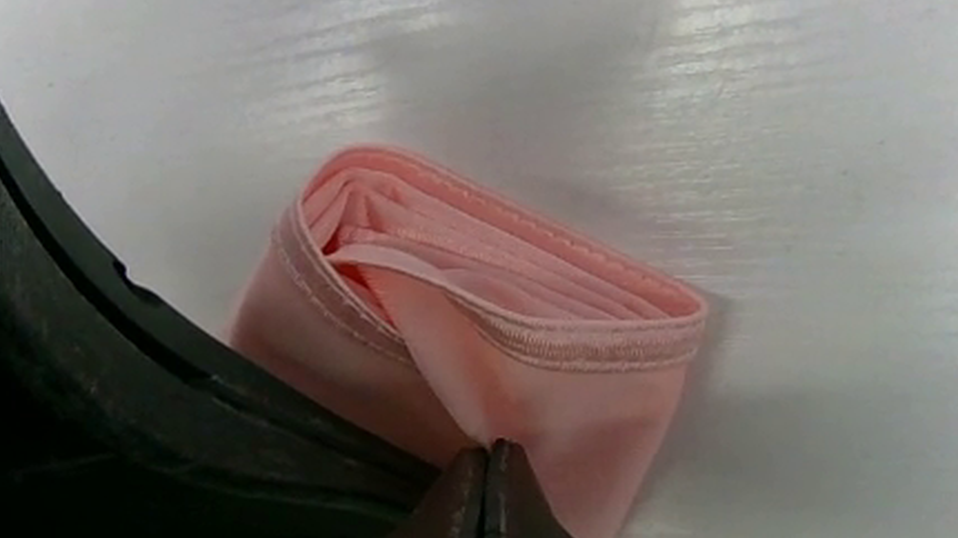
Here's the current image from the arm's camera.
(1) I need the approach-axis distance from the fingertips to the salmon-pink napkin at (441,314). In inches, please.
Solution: Looks like 0.6 inches.
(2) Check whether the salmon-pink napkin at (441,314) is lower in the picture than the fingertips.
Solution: No.
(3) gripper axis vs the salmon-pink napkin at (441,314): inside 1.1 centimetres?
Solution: no
